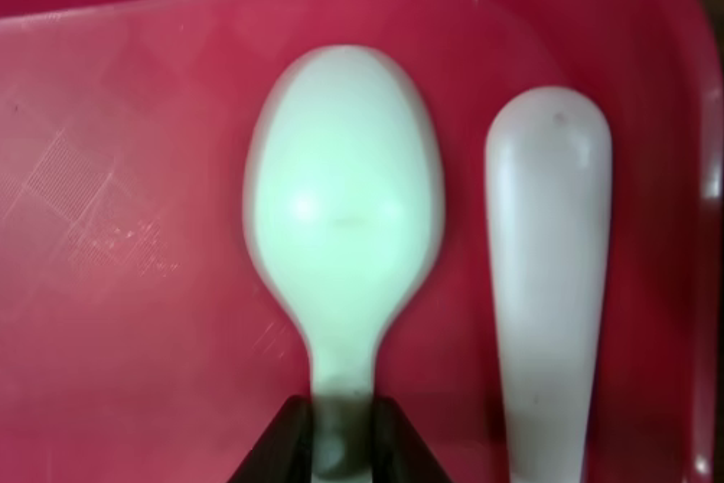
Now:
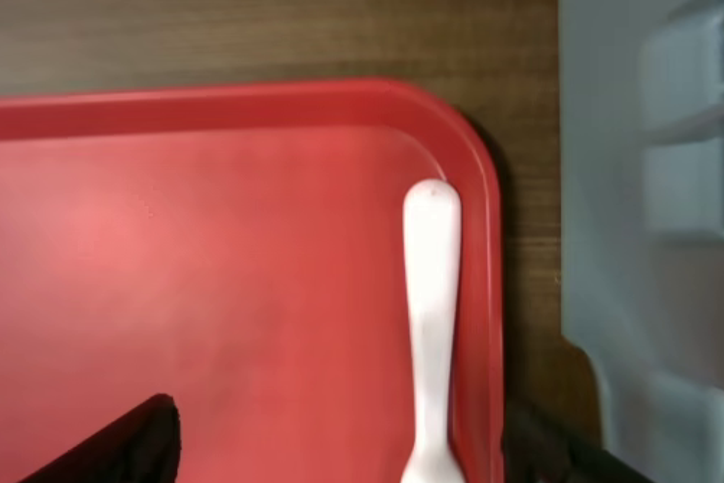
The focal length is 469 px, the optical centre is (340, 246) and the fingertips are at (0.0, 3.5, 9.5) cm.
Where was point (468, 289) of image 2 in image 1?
[627, 331]
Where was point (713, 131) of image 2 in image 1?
out of view
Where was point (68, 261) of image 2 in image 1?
out of view
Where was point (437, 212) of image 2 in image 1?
[565, 157]
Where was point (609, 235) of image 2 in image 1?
out of view
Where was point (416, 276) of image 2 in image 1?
[516, 288]
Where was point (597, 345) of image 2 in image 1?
out of view
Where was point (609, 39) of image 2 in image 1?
out of view
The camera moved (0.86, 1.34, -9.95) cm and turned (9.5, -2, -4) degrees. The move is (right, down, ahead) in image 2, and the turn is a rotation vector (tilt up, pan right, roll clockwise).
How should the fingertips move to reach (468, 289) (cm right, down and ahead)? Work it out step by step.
Match in image 1: (627, 331)
Lens distortion: small
With the camera's turn undone = (627, 331) rotated by (-9.5, 2, 4) degrees = (655, 440)
Parallax in x = 655 - 468 = 187 px
Pixels from centre = 655 - 340 = 315 px
Depth = (focal length * move right - pixels from centre * move ahead) / parallax = (469 * 0.86 - 315 * (-9.95)) / 187 = (403.34 - (-3134.25)) / 187 = 3537.59 / 187 = 18.9 cm
Right of the camera = (x - centre x) * depth / focal length = (468 - 340) * 18.9 / 469 = 5.2 cm
Down from the camera = (y - centre y) * depth / focal length = (289 - 246) * 18.9 / 469 = 1.7 cm
Offset = (right, down, depth) - fingertips = (5.2, 1.7, 18.9) - (0.0, 3.5, 9.5) = (5.2, -1.8, 9.4) cm
Is that point where the fingertips would close? no
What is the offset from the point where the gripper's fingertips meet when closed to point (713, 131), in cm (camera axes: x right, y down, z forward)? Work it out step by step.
Match in image 1: out of view, so can't triangulate
Estimated depth ≈ 11.0 cm
Right of the camera ≈ 8.9 cm
Down from the camera ≈ -2.7 cm
Offset = (right, down, depth) - fingertips = (8.9, -2.7, 11.0) - (0.0, 3.5, 9.5) = (8.9, -6.2, 1.5) cm
Is that point where the fingertips would close? no
